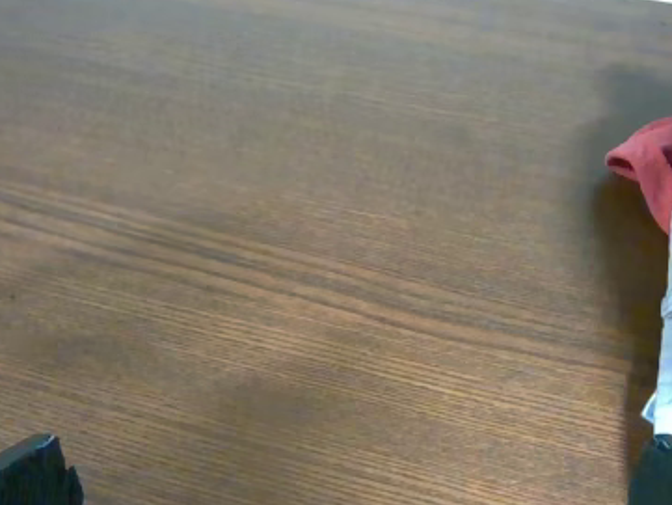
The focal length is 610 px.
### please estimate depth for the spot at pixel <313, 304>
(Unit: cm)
roughly 28.4 cm

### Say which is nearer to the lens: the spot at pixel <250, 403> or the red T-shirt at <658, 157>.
the spot at pixel <250, 403>

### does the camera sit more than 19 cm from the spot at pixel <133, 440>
yes

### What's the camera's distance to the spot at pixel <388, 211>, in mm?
roughly 329 mm

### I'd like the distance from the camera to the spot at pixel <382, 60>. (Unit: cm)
roughly 43.8 cm

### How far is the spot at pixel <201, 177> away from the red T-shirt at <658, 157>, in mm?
roughly 254 mm

